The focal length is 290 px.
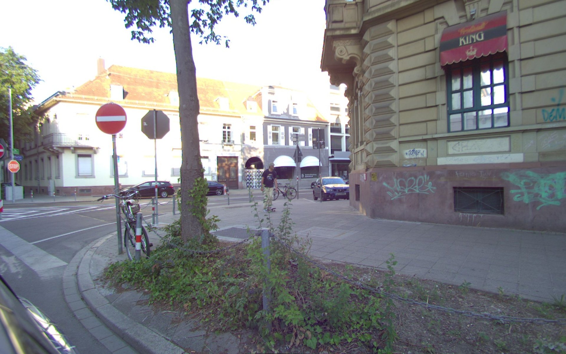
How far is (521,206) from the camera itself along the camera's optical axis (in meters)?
5.72

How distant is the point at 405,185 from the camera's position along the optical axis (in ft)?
23.3

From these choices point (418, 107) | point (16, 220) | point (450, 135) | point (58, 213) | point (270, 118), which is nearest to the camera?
point (450, 135)

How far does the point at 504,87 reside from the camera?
614cm

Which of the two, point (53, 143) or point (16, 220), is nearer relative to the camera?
point (16, 220)

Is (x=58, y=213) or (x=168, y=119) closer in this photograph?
(x=168, y=119)

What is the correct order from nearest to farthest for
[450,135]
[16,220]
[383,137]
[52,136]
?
1. [450,135]
2. [383,137]
3. [16,220]
4. [52,136]

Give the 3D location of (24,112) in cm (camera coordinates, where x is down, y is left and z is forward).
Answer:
(-493, 2045, 2365)

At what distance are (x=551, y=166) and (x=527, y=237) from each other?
1.42 metres

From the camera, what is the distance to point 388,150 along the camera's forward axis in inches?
290

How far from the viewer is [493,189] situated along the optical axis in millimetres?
6125

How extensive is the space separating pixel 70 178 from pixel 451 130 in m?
29.6

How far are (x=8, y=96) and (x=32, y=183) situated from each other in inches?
557

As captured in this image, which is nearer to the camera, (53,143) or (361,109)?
(361,109)

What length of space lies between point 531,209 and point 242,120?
30.1m

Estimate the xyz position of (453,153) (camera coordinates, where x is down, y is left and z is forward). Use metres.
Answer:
(-0.48, -3.89, 6.54)

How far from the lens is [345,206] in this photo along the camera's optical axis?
11.4 meters

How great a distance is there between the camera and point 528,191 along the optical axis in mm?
5648

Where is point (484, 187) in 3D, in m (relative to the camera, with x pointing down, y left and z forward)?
(0.24, -4.38, 6.24)

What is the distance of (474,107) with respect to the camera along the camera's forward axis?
21.0ft

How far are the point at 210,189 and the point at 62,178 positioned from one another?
2763 cm

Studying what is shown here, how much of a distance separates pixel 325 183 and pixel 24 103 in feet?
86.0

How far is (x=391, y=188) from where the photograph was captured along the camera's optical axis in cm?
730
